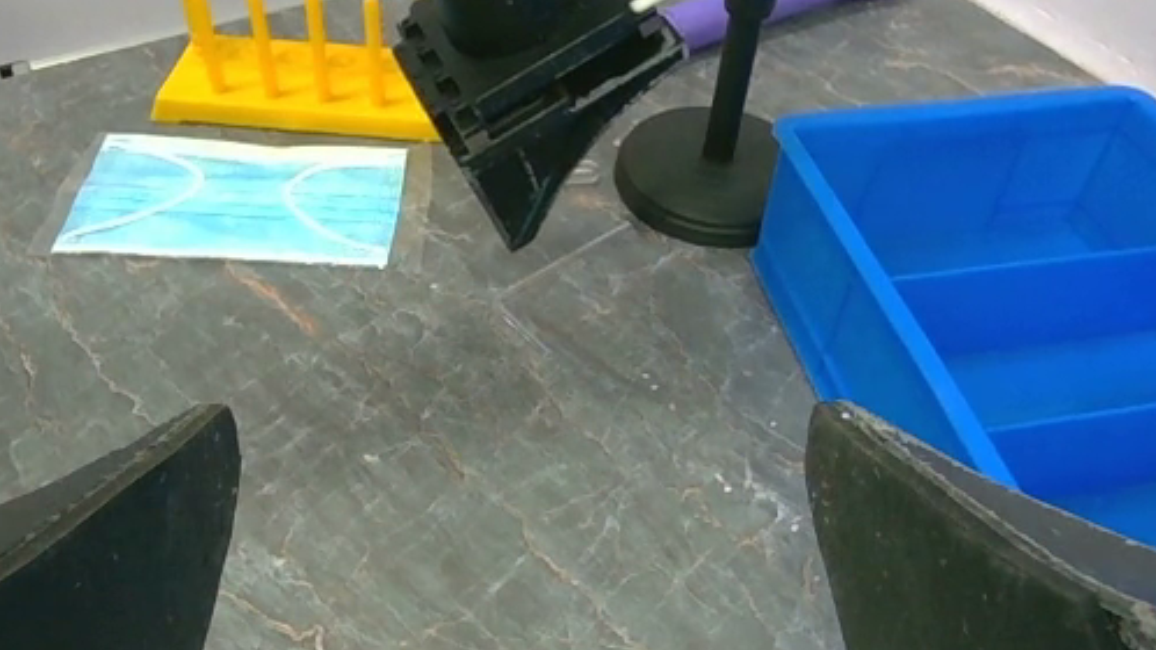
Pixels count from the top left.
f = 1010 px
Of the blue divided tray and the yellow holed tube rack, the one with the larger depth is the yellow holed tube rack.
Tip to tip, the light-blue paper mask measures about 174 millimetres.
